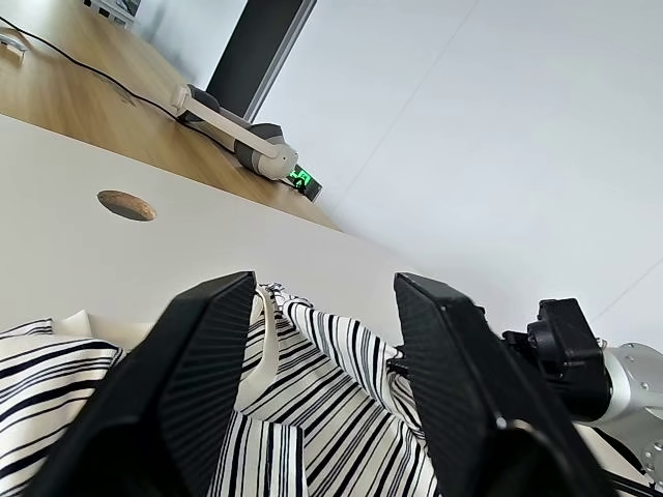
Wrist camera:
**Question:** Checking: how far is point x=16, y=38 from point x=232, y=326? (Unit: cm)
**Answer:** Approx. 71.6 cm

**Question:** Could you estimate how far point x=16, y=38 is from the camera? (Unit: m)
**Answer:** Approx. 0.470 m

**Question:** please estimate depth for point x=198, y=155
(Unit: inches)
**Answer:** Approx. 22.2 in

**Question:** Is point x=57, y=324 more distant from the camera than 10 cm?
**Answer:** Yes

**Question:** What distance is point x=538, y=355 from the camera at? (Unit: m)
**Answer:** Approx. 0.205 m

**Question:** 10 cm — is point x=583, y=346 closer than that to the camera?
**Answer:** No

